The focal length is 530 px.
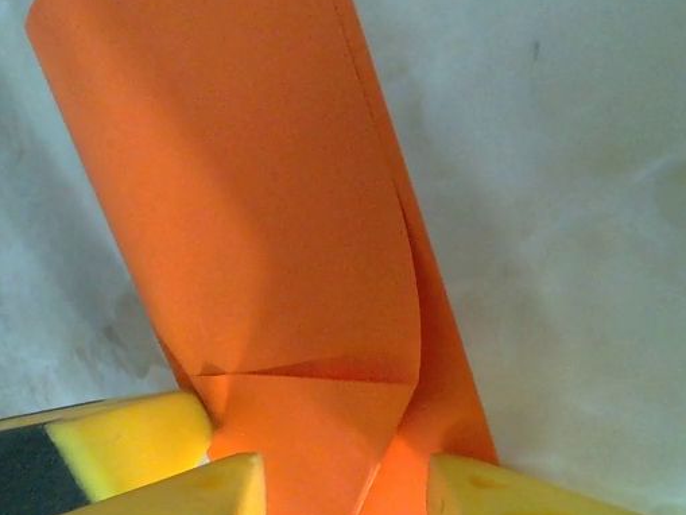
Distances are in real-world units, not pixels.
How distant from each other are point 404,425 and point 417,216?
4.0cm

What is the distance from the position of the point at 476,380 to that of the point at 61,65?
13.3 centimetres

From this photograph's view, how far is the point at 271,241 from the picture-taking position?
10.6cm

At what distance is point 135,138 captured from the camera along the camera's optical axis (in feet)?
0.42

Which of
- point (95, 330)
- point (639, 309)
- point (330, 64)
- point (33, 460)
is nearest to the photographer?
point (639, 309)

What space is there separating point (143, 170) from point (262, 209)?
4.3 cm

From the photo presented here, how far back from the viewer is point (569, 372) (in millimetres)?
72

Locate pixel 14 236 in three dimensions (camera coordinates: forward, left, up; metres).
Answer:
(0.213, 0.133, 0.008)

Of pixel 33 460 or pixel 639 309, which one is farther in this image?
pixel 33 460

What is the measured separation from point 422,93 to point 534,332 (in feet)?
0.12

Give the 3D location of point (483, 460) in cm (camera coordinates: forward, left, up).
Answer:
(8.6, -2.3, -3.4)

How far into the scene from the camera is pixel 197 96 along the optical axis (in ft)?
0.35

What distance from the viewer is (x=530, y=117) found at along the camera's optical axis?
0.07 metres

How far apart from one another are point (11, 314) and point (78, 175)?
13.7 cm

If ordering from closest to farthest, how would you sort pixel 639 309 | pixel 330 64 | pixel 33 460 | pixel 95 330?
pixel 639 309 → pixel 330 64 → pixel 33 460 → pixel 95 330

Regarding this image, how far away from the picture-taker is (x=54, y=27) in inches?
5.45

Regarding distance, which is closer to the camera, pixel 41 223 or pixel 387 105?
pixel 387 105

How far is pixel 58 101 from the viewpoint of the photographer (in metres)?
0.15

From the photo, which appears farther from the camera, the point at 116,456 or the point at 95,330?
the point at 95,330

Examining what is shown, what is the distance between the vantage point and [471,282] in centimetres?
7.8

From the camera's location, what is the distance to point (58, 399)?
0.24 m

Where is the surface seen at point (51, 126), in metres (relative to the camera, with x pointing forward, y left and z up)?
(0.158, 0.086, 0.039)

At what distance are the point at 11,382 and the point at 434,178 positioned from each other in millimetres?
311
